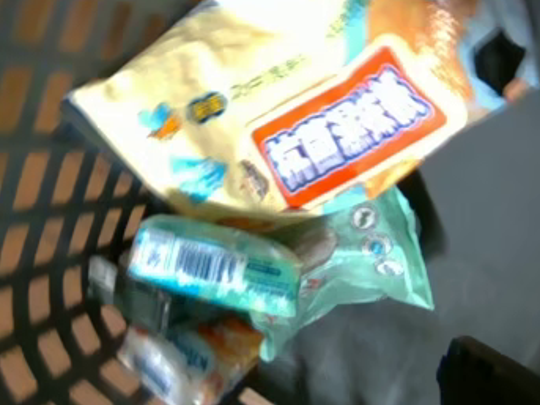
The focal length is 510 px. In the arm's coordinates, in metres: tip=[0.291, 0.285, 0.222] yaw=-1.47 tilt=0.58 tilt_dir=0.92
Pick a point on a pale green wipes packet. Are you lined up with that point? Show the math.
Pale green wipes packet: at (353, 246)
Going straight down, the gripper lands at: (351, 234)
Offset right in the picture ≈ 0.000 m
Offset up in the picture ≈ -0.006 m
Picture right, in the arm's axes = (cos(yaw), sin(yaw)) = (cos(-1.47), sin(-1.47)) = (0.101, -0.995)
Picture up, in the arm's axes = (-sin(yaw), cos(yaw)) = (0.995, 0.101)
Move = offset right × picture right + offset up × picture up = 0.000 × (0.101, -0.995) + (-0.006) × (0.995, 0.101) = (-0.006, -0.001) m
Goal = tip + move = (0.291, 0.285) + (-0.006, -0.001) = (0.285, 0.284) m
Length of the move = √((-0.006)² + (-0.001)²) = 0.006 m
Lined up (within 0.02 m)? 0.006 < 0.02, so yes
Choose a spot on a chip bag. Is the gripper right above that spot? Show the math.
Chip bag: at (358, 49)
Going straight down, the gripper lands at: (351, 234)
Offset right in the picture ≈ 0.004 m
Offset up in the picture ≈ 0.084 m
Picture right, in the arm's axes = (cos(yaw), sin(yaw)) = (cos(-1.47), sin(-1.47)) = (0.101, -0.995)
Picture up, in the arm's axes = (-sin(yaw), cos(yaw)) = (0.995, 0.101)
Move = offset right × picture right + offset up × picture up = 0.004 × (0.101, -0.995) + 0.084 × (0.995, 0.101) = (0.084, 0.005) m
Goal = tip + move = (0.291, 0.285) + (0.084, 0.005) = (0.375, 0.290) m
Length of the move = √(0.084² + 0.005²) = 0.084 m
Lined up (within 0.02 m)? 0.084 ≥ 0.02, so no
